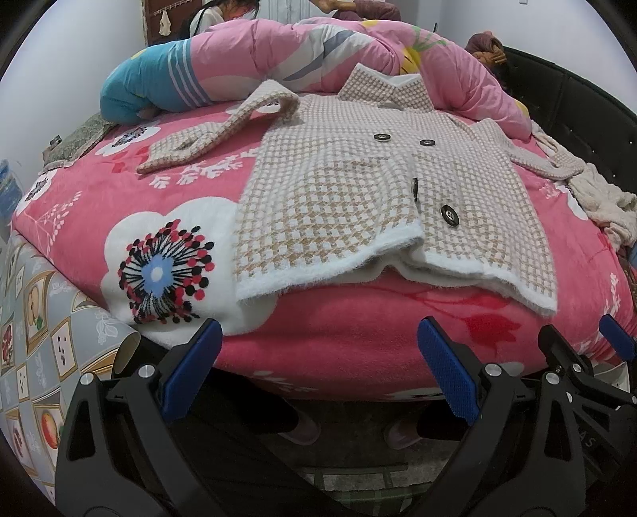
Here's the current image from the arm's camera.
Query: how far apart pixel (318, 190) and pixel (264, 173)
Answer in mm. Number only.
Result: 82
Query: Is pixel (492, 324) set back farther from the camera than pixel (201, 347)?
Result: Yep.
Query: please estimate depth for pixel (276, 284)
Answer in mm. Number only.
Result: 182
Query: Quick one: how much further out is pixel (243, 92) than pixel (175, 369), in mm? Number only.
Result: 487
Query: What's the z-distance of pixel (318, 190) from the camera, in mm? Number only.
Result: 233
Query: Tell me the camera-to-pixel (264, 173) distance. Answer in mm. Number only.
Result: 274
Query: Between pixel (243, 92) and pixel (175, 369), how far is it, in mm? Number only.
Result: 714
